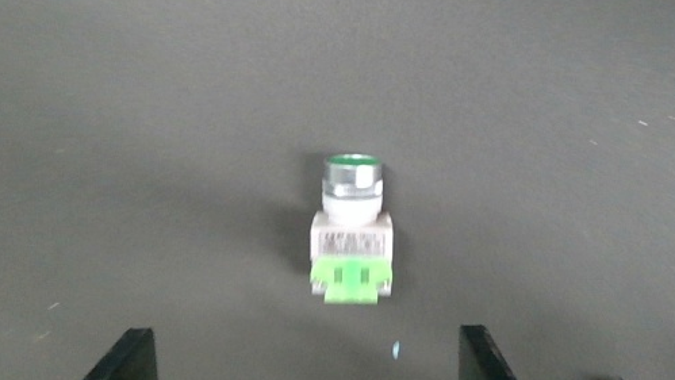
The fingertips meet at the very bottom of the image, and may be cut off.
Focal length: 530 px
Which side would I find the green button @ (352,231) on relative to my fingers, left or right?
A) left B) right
B)

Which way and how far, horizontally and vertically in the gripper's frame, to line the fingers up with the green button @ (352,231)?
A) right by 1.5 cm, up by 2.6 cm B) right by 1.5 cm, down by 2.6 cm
A)

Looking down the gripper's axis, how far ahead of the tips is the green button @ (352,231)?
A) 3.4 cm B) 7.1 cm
B)

